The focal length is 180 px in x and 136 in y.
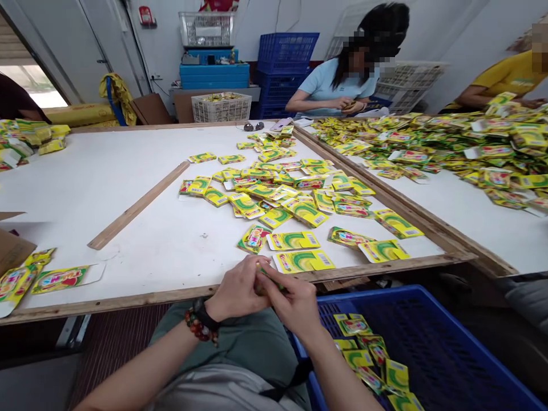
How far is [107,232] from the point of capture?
0.351 metres

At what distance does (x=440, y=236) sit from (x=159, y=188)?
80.3 centimetres

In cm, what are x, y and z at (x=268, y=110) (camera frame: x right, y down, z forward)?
(-9.1, -160.8, 236.0)

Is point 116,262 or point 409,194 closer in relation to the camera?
point 116,262

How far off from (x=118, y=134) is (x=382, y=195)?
1.318m

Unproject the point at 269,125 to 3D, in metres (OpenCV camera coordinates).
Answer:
(-0.040, -0.636, 1.112)

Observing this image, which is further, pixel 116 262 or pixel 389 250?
pixel 389 250

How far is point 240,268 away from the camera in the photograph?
0.306 m

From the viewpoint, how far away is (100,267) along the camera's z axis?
0.303 meters

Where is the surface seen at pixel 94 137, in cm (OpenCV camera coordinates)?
(-98.4, -51.3, 75.2)

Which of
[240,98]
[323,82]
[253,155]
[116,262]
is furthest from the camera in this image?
[240,98]

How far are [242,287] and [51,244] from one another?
1.642 ft

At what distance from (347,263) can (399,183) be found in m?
0.740

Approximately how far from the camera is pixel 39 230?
0.324m

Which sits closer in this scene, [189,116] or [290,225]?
[290,225]

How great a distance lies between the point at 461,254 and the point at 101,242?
85.8 cm

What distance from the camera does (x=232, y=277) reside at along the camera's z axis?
30.3 centimetres

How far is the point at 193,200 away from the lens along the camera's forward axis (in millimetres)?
521

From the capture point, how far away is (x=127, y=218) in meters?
0.398

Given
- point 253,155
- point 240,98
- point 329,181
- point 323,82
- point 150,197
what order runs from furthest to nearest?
point 240,98 → point 323,82 → point 253,155 → point 329,181 → point 150,197

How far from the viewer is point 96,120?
131.0cm

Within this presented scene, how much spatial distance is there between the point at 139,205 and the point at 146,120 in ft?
6.643

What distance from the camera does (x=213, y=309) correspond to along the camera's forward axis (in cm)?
26.5
